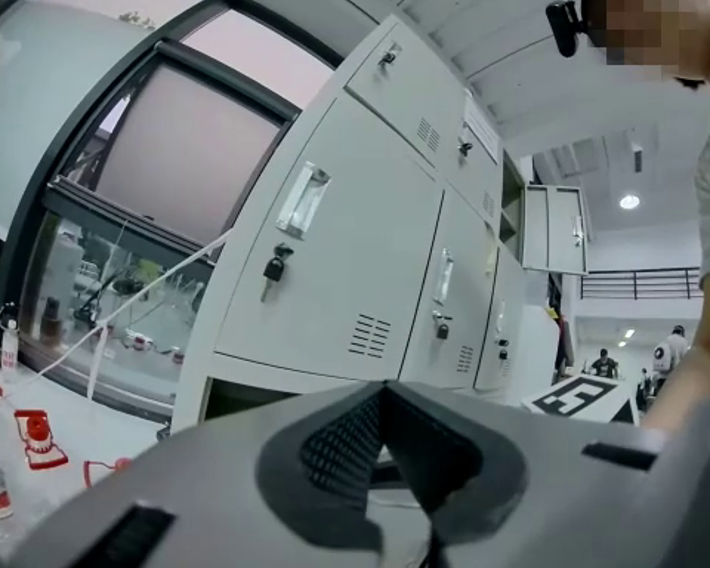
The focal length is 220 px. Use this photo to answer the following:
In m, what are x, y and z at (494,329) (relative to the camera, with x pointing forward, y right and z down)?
(0.550, 0.389, 0.131)

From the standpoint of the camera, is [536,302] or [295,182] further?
[536,302]

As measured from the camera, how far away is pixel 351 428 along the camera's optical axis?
0.271ft

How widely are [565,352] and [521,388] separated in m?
1.888

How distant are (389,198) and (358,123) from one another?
0.143m

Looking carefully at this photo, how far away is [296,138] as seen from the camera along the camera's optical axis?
27.8 cm

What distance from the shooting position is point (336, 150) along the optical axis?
31.0 cm

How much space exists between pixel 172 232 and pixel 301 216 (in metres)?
0.729

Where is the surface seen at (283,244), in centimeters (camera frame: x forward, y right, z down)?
(27.4, -9.0, -4.9)

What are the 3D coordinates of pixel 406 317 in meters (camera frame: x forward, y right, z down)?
(0.383, 0.089, 0.059)

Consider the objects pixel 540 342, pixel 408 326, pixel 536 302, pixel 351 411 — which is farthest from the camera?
pixel 536 302

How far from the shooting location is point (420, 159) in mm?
407

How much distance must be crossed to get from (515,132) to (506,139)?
94mm

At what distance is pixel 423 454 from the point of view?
76mm

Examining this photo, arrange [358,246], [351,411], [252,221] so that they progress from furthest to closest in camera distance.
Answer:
[358,246]
[252,221]
[351,411]

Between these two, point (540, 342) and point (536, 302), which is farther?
point (536, 302)

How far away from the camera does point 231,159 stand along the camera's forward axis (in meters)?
0.822

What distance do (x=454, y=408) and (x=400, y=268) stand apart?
31.0 cm

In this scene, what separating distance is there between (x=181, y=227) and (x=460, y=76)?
6.313ft

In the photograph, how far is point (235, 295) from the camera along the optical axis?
247 millimetres

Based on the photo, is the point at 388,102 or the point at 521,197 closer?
the point at 388,102

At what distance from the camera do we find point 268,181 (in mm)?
263

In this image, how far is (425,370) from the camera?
397 millimetres
